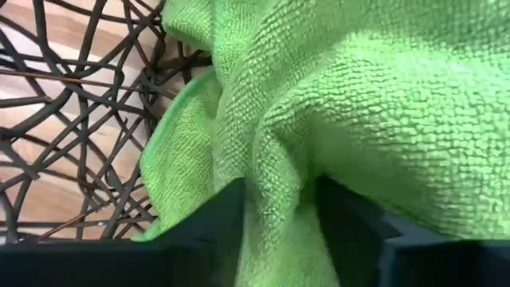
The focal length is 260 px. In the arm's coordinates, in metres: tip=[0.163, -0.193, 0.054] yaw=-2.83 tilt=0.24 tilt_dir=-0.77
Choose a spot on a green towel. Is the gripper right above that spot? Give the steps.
Green towel: pixel (351, 91)
Going straight down, the gripper lands at: (284, 187)
Error right in the image ≈ 0.018 m
Error up in the image ≈ 0.038 m
Image right, in the arm's axes = (cos(yaw), sin(yaw)) = (cos(-2.83), sin(-2.83)) = (-0.952, -0.307)
Image up, in the arm's axes = (-sin(yaw), cos(yaw)) = (0.307, -0.952)
Move = error right × image right + error up × image up = 0.018 × (-0.952, -0.307) + 0.038 × (0.307, -0.952) = (-0.005, -0.042) m
Goal = tip + move = (0.163, -0.193) + (-0.005, -0.042) = (0.158, -0.235) m
Distance to move = √((-0.005)² + (-0.042)²) = 0.042 m
Lined up (within 0.02 m)? 0.042 ≥ 0.02, so no
